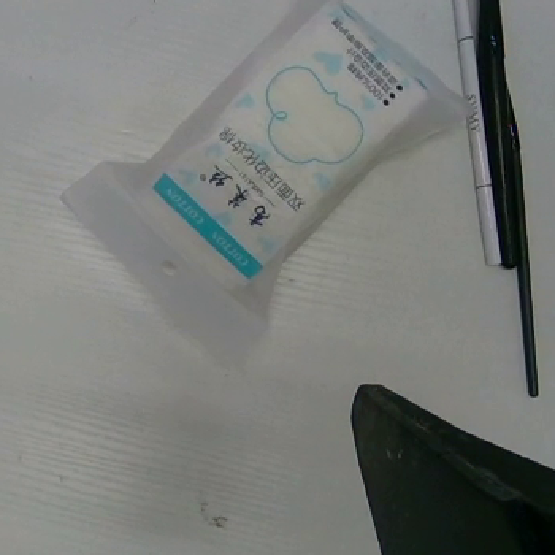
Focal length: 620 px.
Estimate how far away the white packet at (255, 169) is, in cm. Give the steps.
Real size ≈ 15.8 cm
Endpoints: (144, 281), (386, 39)
Size in pixels = √((386 - 144)² + (281 - 39)²) = 342 px
Depth = focal length · real size / size in pixels = 620 · 15.8 / 342 = 28.6 cm
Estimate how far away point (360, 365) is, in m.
0.32
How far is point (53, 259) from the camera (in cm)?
31.5
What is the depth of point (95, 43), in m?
0.31
